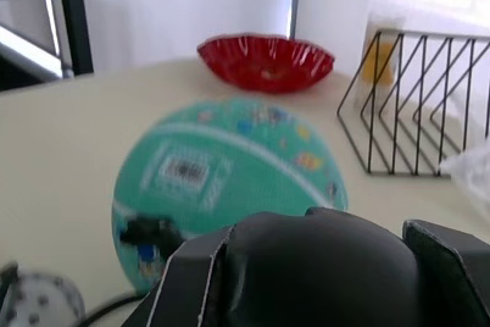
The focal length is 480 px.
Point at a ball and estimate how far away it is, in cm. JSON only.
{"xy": [220, 162], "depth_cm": 28.6}
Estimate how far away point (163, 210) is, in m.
0.284
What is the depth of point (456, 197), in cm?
56.8
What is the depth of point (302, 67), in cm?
91.3
